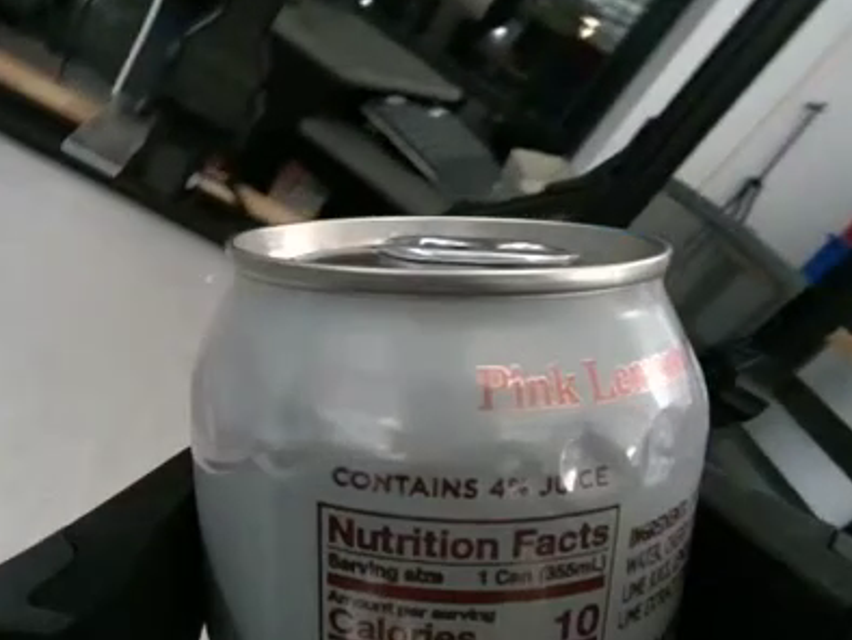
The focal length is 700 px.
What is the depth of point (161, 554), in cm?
7.5
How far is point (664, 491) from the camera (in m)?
0.068
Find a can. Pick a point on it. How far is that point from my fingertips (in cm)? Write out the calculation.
Where the fingertips would meet: pixel (408, 474), depth: about 11.0 cm
Can: pixel (450, 396), depth: about 6.3 cm
Forward = object depth - fingertip depth = 6.3 - 11.0 = -4.7 cm
Right of the fingertips: about 0.0 cm
Down from the fingertips: about -1.5 cm
Total distance = sqrt(forward^2 + right^2 + down^2) = sqrt((-4.7)^2 + 0.0^2 + (-1.5)^2) = 4.9 cm
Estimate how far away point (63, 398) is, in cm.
38.9
